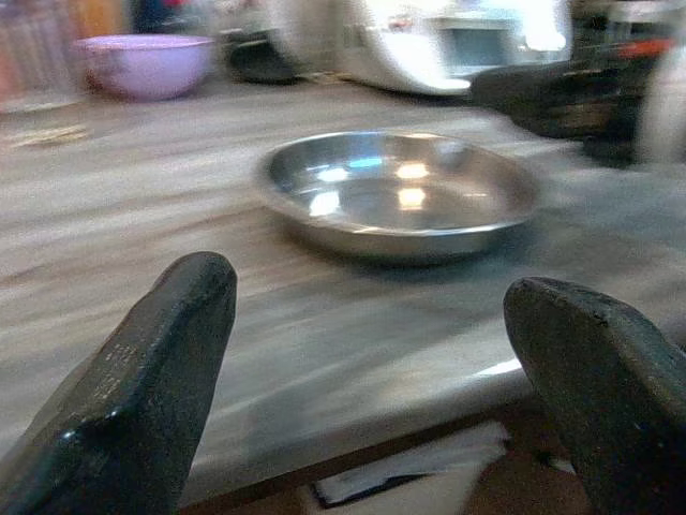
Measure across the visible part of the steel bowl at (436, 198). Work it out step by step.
Actual size: about 14.0 cm
Edges: (262, 193), (536, 202)
Size in the image = sqrt((536 - 262)^2 + (202 - 193)^2) = 274 px
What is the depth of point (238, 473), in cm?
12.1
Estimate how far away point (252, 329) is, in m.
0.159
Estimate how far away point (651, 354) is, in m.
0.064
